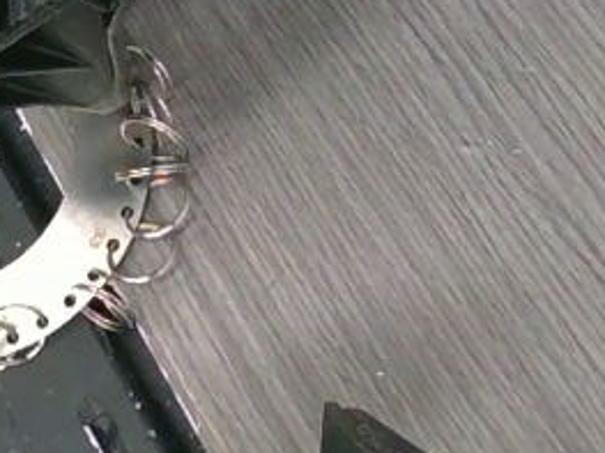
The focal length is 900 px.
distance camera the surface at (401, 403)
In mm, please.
269 mm
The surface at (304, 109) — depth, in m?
0.29 m
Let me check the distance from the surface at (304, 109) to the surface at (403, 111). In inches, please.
1 in
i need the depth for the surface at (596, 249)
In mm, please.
271 mm
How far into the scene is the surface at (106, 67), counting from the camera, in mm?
252 mm
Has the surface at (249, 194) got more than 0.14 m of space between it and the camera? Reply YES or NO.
YES
